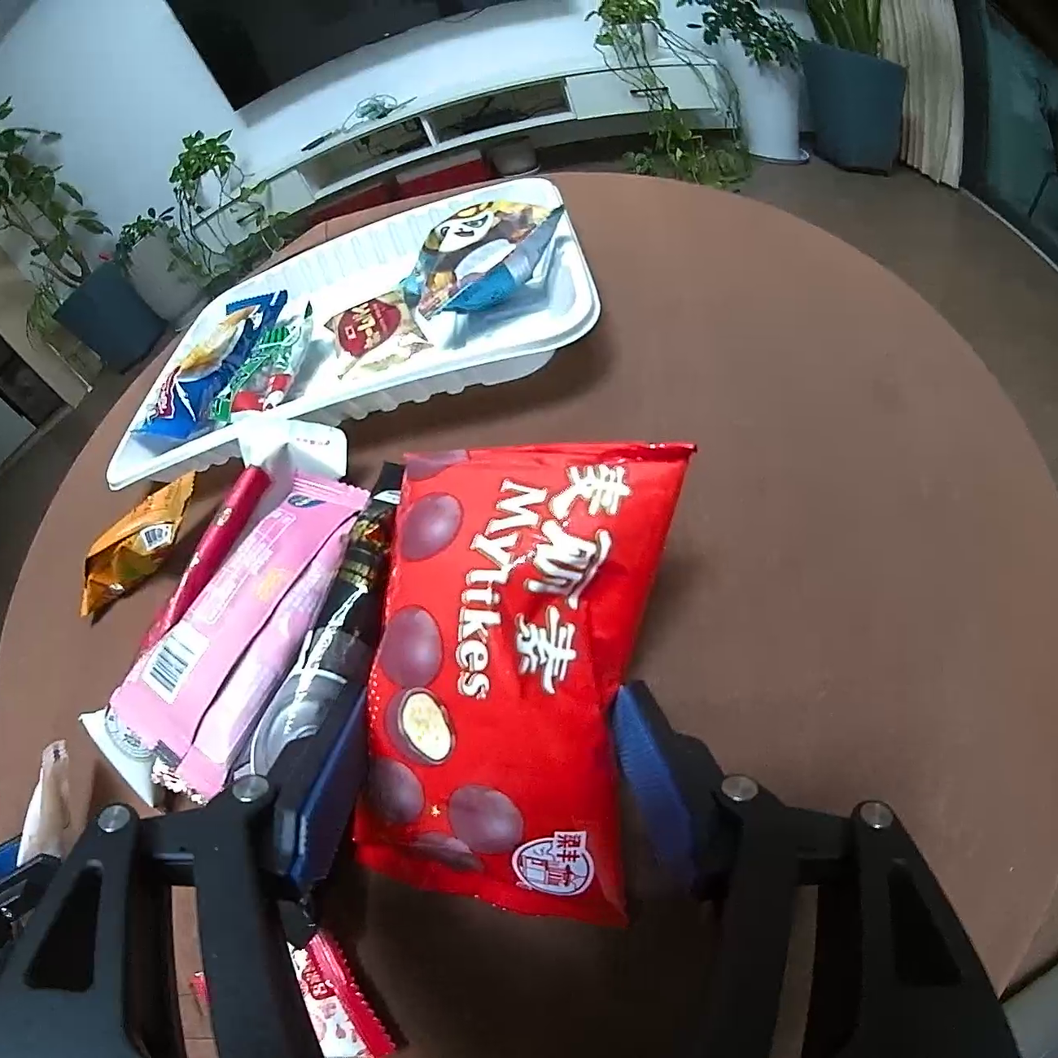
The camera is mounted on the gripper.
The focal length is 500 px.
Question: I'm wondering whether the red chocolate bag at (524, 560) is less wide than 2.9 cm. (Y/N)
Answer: N

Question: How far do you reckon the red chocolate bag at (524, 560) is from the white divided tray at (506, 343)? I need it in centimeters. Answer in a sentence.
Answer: The distance of the red chocolate bag at (524, 560) from the white divided tray at (506, 343) is about 9.1 cm.

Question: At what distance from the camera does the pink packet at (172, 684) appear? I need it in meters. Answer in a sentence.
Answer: The camera sees the pink packet at (172, 684) at a depth of 0.116 m.

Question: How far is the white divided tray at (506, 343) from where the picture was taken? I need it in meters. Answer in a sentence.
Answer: From the lens, the white divided tray at (506, 343) is about 0.156 m away.

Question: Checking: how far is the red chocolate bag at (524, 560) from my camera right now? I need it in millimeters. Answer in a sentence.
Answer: Along the camera's viewing axis, the red chocolate bag at (524, 560) is 102 mm out.

